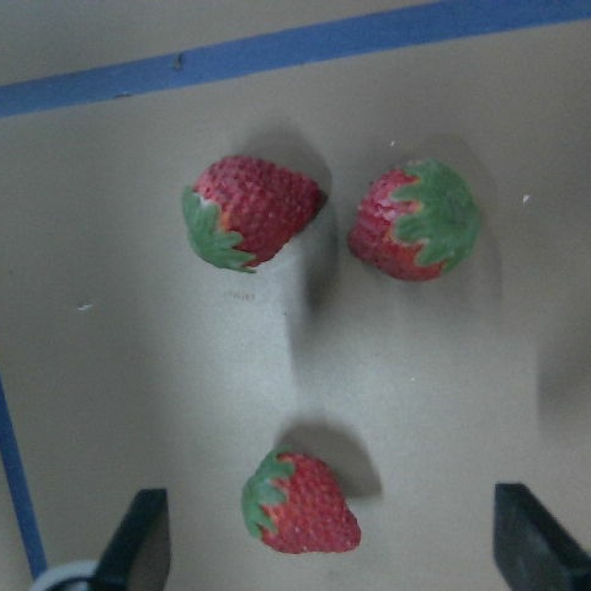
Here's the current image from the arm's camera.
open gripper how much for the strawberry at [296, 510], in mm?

~33 millimetres

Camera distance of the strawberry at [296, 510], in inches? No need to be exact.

~7 inches

